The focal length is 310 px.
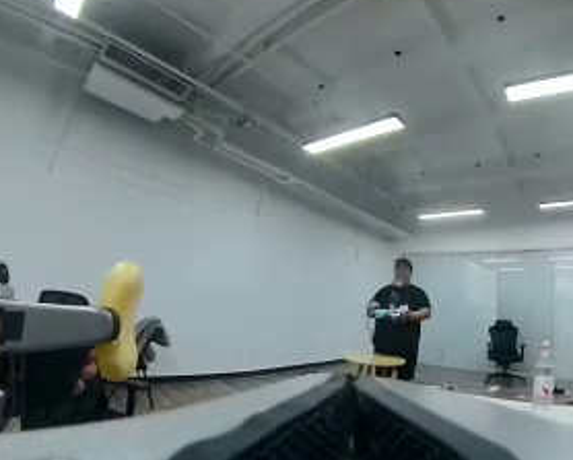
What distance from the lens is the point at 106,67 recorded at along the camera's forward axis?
2545mm

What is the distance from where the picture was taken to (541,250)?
4.502 metres

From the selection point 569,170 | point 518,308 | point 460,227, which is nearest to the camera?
point 569,170

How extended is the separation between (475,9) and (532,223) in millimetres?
4469

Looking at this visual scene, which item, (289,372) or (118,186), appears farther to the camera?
(289,372)

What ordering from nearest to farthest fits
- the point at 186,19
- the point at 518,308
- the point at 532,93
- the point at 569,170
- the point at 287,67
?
the point at 532,93 < the point at 186,19 < the point at 287,67 < the point at 569,170 < the point at 518,308

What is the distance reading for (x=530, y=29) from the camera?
195.5 cm

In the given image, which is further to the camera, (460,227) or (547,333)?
(460,227)

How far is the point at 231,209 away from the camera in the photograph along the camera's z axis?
4262 millimetres

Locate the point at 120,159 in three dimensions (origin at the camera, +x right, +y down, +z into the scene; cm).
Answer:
(-186.0, -76.0, 335.6)

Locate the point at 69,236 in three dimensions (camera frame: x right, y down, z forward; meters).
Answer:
(-2.209, 0.064, 2.974)

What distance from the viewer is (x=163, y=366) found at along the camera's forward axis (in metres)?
3.464

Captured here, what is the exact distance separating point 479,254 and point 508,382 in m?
2.536

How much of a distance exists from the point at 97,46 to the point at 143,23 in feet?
1.617

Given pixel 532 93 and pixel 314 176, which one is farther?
pixel 314 176

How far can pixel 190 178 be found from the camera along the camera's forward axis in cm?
391.0

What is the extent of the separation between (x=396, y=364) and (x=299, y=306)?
8.546 ft

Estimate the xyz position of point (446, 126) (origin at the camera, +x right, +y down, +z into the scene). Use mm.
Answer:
(2178, -1461, 3820)

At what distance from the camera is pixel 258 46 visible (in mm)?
2822

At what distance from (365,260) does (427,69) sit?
3.977m

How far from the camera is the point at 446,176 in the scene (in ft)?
17.126

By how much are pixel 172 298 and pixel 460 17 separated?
13.646 ft

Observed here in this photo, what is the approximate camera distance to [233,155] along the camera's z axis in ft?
12.479
